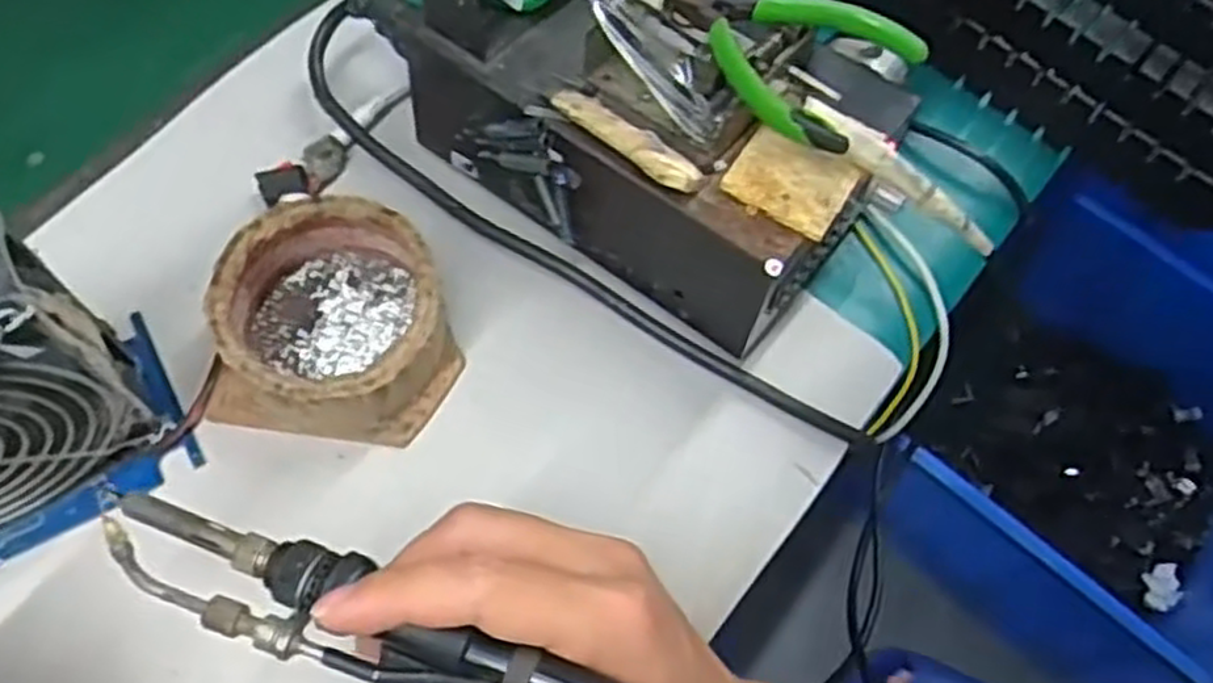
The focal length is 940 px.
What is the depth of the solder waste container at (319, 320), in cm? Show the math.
Opposite edges: (207, 320), (448, 320)
True size: about 9.4 cm
Size in pixels = 448 - 207 = 241 px
Depth = focal length * true size / size in pixels = 940 * 9.4 / 241 = 36.7 cm
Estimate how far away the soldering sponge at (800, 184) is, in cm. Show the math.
Opposite edges: (740, 152), (843, 209)
True size: about 4.3 cm
Size in pixels = sqrt((843 - 740)^2 + (209 - 152)^2) = 118 px
Depth = focal length * true size / size in pixels = 940 * 4.3 / 118 = 34.3 cm
